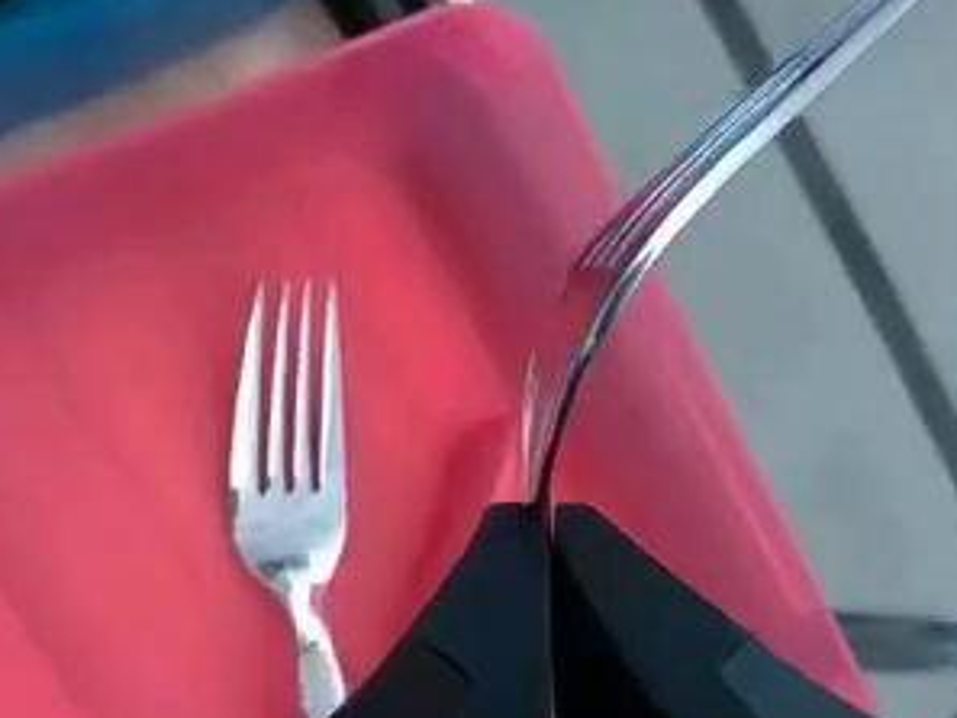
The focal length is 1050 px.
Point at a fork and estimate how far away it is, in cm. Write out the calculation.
Position in the image: (288, 474)
Endpoints: (233, 505), (346, 505)
Apparent size = 346 - 233 = 113 px
Real size ≈ 2.5 cm
Depth = focal length × real size / apparent size = 1050 × 2.5 / 113 = 23.2 cm
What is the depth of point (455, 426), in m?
0.25
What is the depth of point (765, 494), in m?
0.21
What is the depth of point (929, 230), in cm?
159.7
